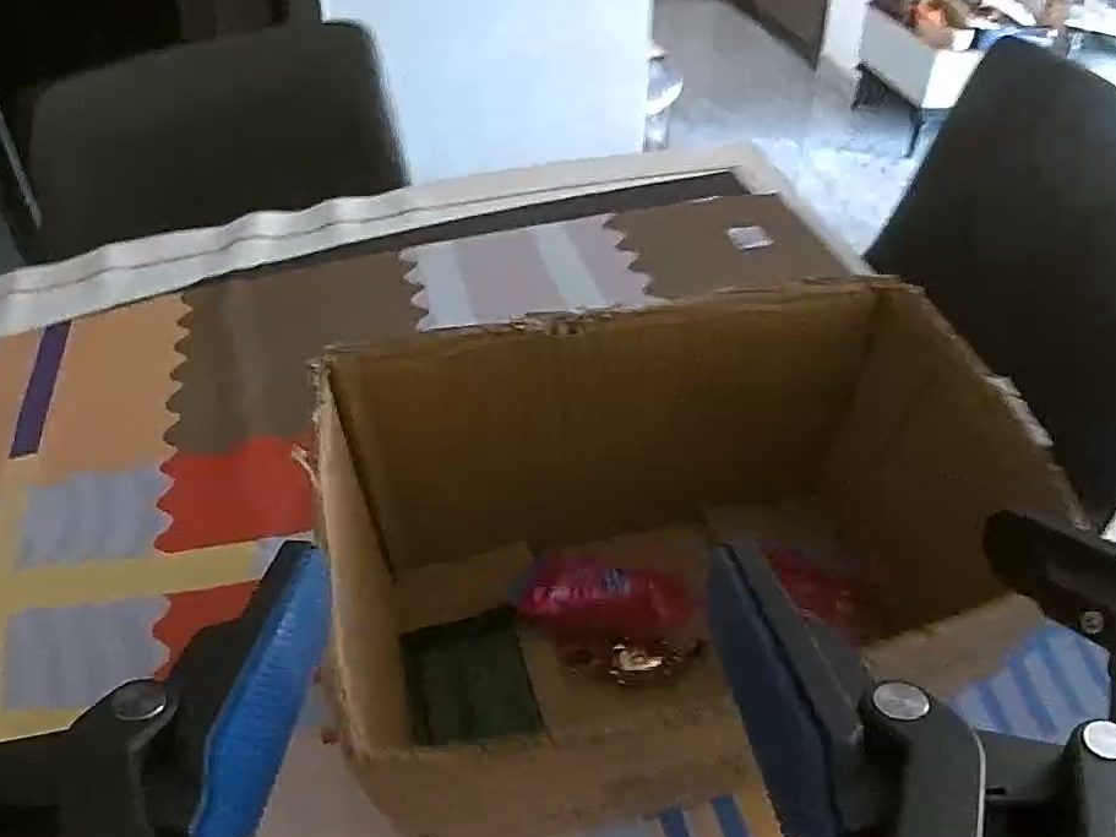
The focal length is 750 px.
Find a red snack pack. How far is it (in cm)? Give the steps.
Pixel: (571, 593)
Opposite edges: (599, 637), (607, 562)
Span in pixels = sqrt((607 - 599)^2 + (637 - 562)^2) = 75 px
Real span: about 3.4 cm
Distance from the camera = focal length * real span / span in pixels = 750 * 3.4 / 75 = 34.0 cm
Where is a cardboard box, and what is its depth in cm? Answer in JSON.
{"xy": [822, 406], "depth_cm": 32.8}
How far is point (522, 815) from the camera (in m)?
0.216
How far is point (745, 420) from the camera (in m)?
0.323
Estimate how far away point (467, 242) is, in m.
0.570
